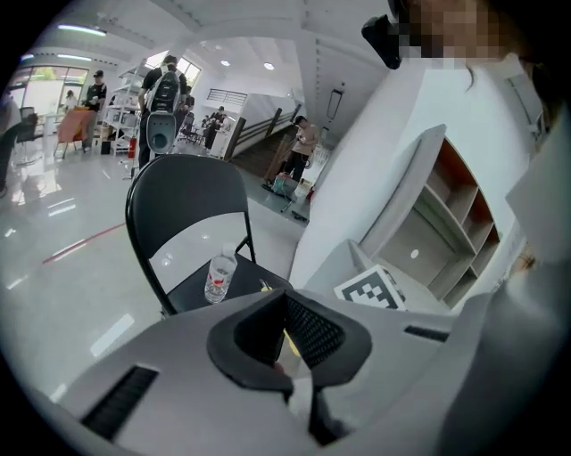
> Camera-to-surface at x=385, y=137 range?
0.55 meters
> Looking at this photo, what's the depth of the surface at x=324, y=108?
2.63 meters
> how far away is the surface at x=188, y=233 from the camera in this shot
1.15 meters
> Estimate depth: the surface at x=366, y=285.
0.14 meters
